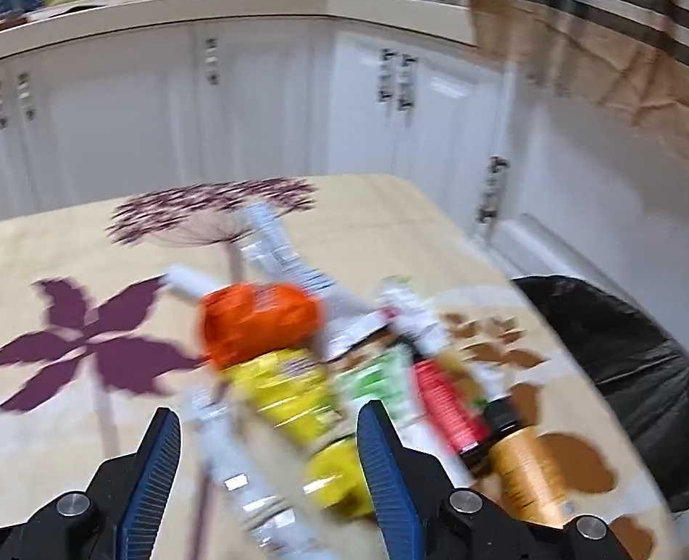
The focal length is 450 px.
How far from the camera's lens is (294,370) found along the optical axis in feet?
0.633

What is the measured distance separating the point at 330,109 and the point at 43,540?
120.4cm

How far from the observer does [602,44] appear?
39.5cm

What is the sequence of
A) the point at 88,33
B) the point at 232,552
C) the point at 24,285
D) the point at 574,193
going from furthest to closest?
the point at 88,33
the point at 574,193
the point at 24,285
the point at 232,552

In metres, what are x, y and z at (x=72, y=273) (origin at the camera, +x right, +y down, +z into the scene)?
(-0.185, -0.007, 0.264)

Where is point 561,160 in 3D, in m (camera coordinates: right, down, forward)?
(0.317, -0.172, 0.569)

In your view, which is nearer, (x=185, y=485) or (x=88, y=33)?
(x=185, y=485)

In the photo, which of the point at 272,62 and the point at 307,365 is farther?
the point at 272,62

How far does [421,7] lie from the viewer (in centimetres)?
68.5

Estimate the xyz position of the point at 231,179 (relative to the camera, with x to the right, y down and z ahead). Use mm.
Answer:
(-296, -273, 1145)

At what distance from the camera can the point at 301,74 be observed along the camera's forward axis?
1.055 metres

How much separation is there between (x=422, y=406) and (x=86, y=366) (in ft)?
0.560

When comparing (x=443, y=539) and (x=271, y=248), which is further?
(x=271, y=248)

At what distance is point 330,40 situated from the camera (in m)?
1.033

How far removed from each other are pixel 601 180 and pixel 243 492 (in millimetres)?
573

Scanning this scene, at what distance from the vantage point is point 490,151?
0.691 meters

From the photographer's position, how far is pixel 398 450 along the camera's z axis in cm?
9.5

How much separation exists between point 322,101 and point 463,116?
0.519 m

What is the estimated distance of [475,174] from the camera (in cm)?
73.9

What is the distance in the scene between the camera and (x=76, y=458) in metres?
0.160

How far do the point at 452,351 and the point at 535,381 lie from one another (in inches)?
2.19

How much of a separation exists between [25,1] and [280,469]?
156.1 centimetres

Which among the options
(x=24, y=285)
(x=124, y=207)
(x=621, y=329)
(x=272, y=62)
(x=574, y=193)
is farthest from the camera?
(x=272, y=62)
